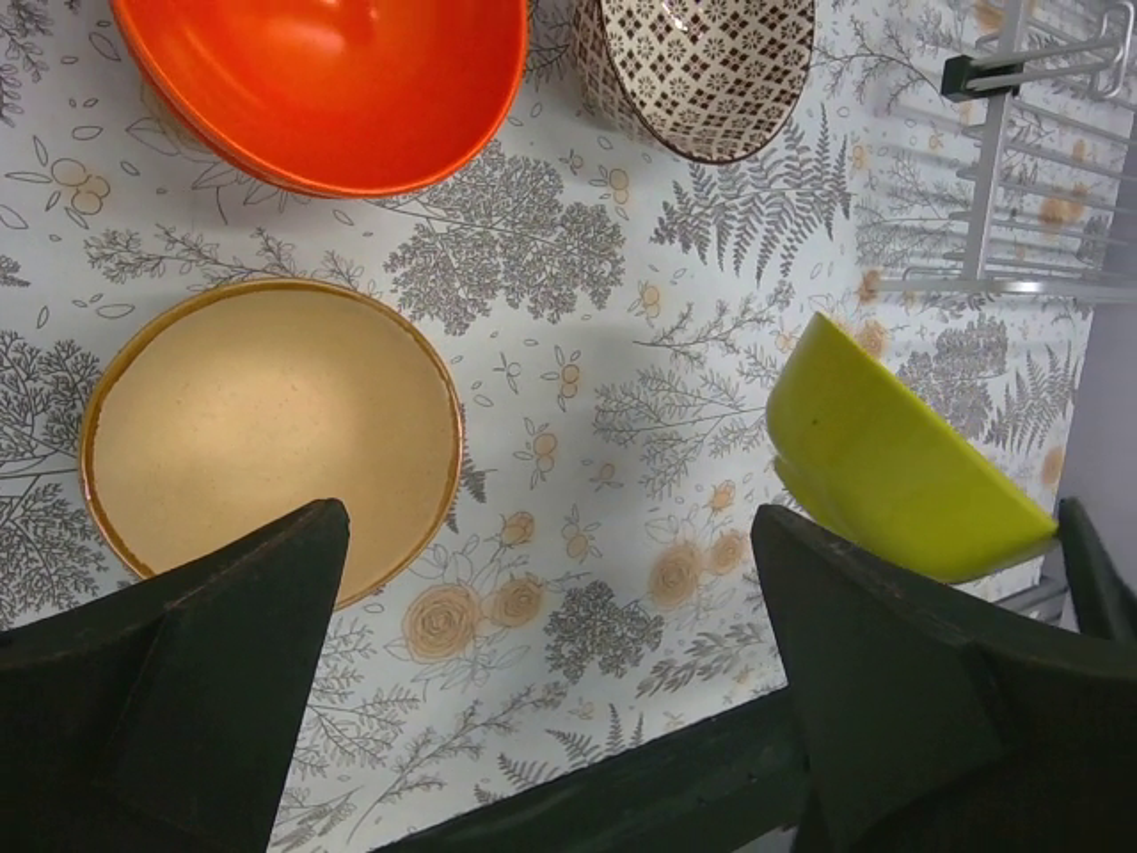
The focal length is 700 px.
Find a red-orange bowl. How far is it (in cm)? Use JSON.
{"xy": [361, 98], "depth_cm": 21.9}
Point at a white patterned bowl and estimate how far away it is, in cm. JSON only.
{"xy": [700, 79], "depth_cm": 32.5}
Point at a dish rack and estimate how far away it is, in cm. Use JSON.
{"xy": [1049, 226], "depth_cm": 55.4}
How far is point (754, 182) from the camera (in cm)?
38.0
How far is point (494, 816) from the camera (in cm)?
37.5
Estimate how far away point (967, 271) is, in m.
0.393
